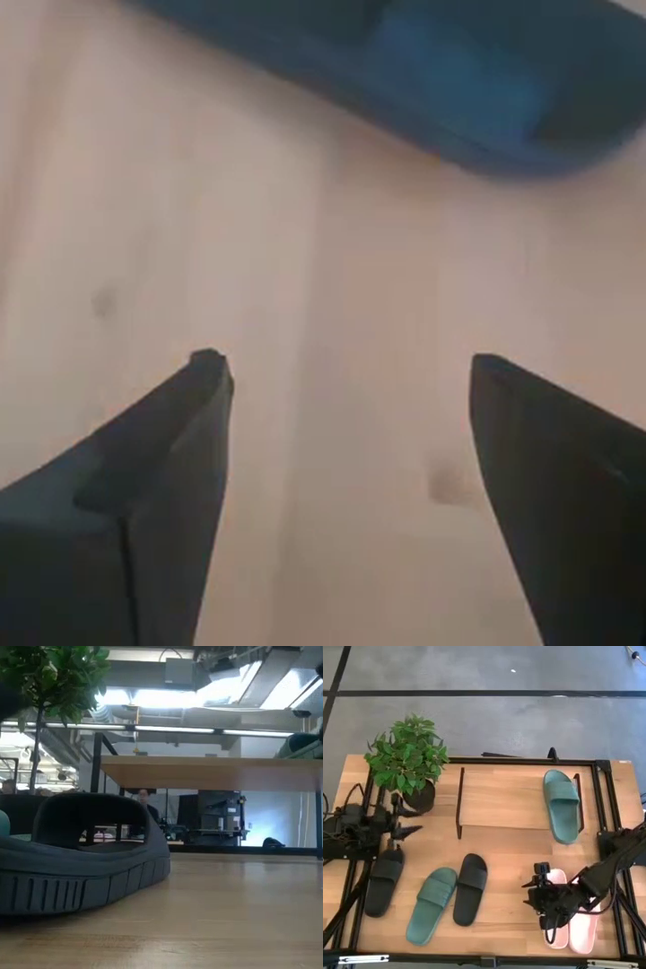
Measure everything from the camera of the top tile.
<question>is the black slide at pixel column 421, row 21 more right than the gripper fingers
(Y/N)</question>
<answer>Y</answer>
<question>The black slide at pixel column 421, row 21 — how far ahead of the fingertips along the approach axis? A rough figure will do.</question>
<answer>121 mm</answer>
